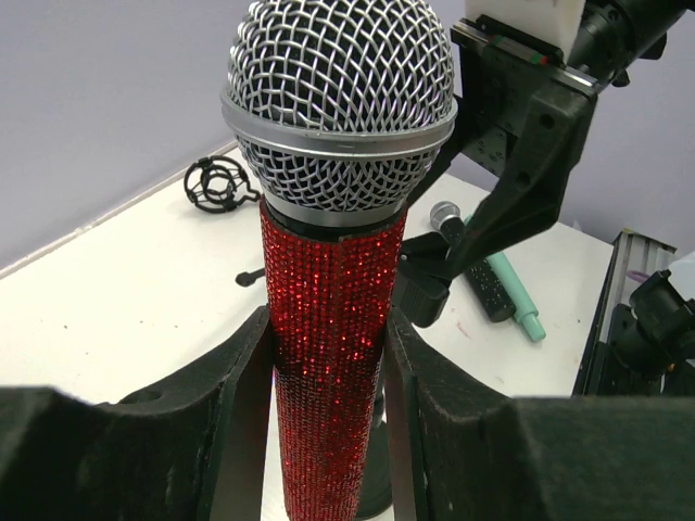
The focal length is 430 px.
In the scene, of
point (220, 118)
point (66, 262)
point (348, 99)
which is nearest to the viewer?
point (348, 99)

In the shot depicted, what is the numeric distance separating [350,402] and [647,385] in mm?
574

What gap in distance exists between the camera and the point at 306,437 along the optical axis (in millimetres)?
151

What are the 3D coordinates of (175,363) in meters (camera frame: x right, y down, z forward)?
(-0.211, 0.118, 0.510)

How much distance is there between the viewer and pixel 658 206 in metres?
0.728

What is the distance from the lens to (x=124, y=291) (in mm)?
575

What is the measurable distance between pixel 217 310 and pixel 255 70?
524 millimetres

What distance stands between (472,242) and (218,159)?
1.751ft

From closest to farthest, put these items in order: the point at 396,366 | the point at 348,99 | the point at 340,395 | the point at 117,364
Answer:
the point at 348,99 → the point at 396,366 → the point at 340,395 → the point at 117,364

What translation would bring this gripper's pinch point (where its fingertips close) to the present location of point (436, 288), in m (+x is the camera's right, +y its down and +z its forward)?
(0.056, -0.006, 0.096)

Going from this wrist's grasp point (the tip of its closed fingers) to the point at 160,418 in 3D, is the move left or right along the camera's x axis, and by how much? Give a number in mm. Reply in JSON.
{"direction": "left", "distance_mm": 18}

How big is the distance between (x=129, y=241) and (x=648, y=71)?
81.9 cm

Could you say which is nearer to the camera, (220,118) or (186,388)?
(186,388)

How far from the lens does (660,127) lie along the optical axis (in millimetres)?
659

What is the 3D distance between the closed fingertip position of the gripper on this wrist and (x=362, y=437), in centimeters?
5.0

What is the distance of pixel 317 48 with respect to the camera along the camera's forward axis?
0.075 metres

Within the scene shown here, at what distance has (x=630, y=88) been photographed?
0.650 meters

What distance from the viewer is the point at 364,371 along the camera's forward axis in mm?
132

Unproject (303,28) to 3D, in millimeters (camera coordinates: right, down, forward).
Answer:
(-8, -42, 76)

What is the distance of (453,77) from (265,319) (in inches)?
3.29

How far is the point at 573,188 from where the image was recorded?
785 mm

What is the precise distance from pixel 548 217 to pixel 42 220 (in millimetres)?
661

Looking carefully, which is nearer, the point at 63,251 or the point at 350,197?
the point at 350,197

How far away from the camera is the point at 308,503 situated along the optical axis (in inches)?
7.35

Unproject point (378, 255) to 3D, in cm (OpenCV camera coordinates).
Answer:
(0.7, -0.3, 10.7)

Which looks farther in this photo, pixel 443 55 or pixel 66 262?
pixel 66 262

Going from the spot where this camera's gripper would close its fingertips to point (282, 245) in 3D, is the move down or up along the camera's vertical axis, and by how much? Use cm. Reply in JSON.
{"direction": "up", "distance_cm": 2.4}
